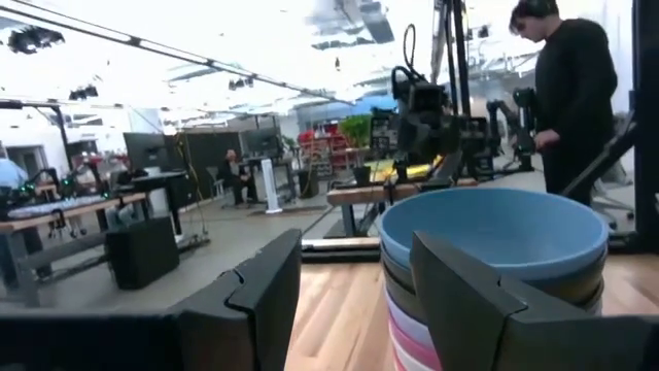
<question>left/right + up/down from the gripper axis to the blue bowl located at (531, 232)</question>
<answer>right 6.3 inches, down 3.0 inches</answer>
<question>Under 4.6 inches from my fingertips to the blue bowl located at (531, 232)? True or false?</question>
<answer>false</answer>
